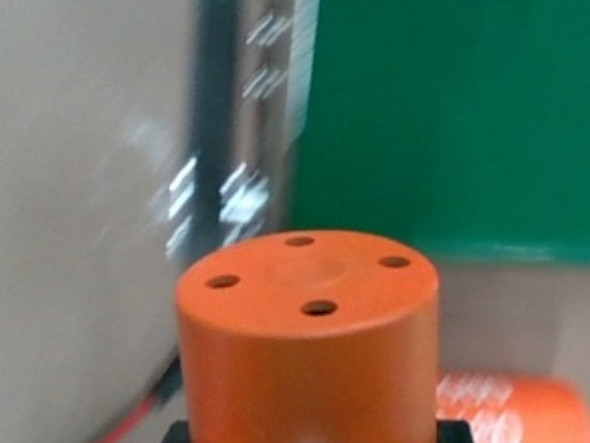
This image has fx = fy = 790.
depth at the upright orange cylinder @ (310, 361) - 11.1 centimetres
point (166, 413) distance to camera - 27.5 centimetres
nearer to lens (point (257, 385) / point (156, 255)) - point (257, 385)
